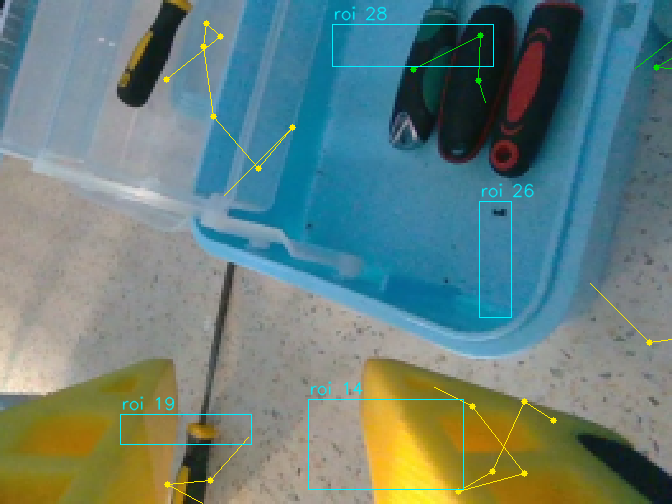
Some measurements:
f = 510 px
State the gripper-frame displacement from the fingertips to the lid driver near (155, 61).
56 mm left; 19 mm up; 193 mm forward

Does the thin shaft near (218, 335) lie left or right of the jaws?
left

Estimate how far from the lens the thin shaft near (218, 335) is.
302 mm

